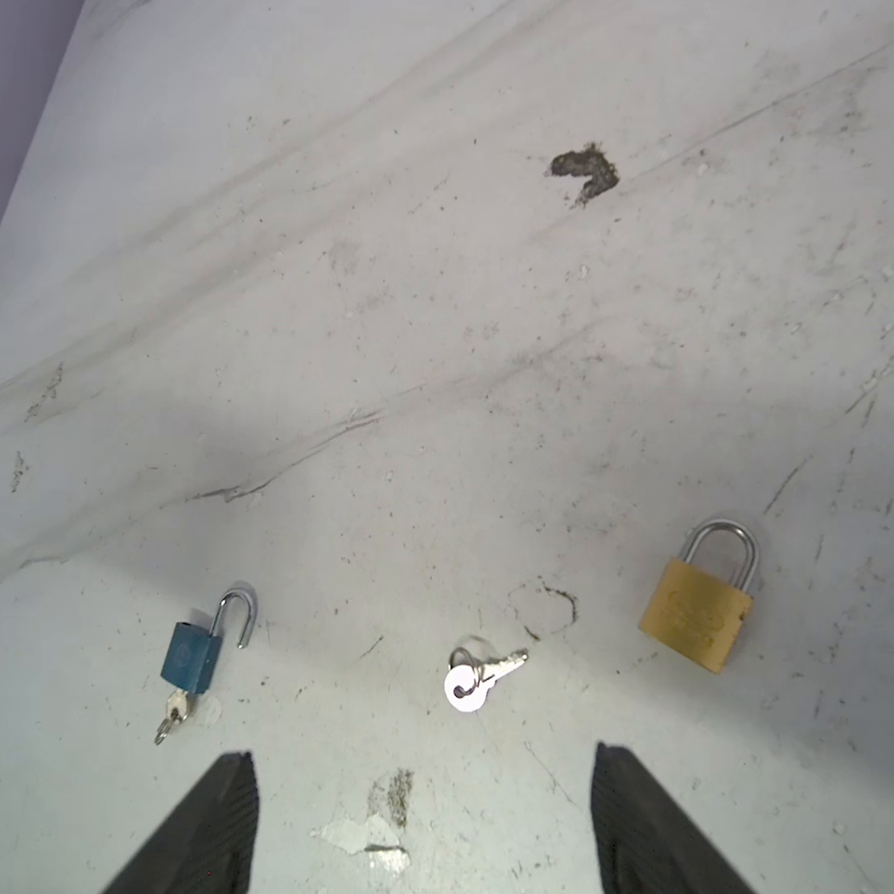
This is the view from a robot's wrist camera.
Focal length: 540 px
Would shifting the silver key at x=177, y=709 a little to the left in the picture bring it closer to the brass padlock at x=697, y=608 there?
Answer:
no
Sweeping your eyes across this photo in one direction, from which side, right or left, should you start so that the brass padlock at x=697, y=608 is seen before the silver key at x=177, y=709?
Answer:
right
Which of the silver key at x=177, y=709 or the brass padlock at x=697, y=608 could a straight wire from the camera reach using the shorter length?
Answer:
the brass padlock
